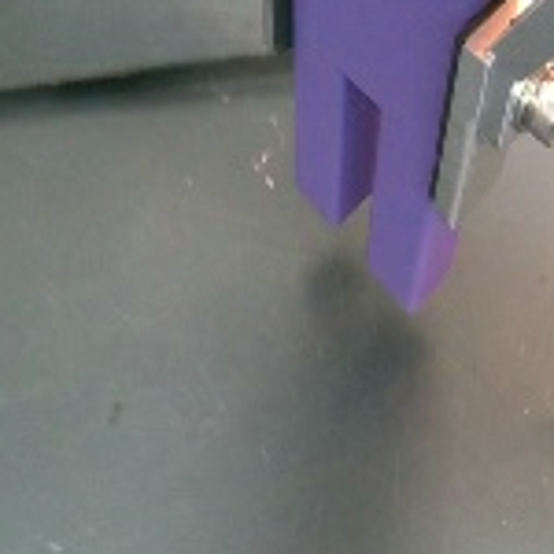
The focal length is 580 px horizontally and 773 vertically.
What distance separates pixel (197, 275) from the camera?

20.6 centimeters

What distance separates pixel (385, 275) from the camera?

18.4 centimeters

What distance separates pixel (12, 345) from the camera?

20.0 centimeters

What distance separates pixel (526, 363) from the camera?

17.8 centimeters

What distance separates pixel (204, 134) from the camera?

23.8 centimeters

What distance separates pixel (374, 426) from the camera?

17.4 centimeters

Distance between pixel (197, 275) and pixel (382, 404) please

7.2 centimeters

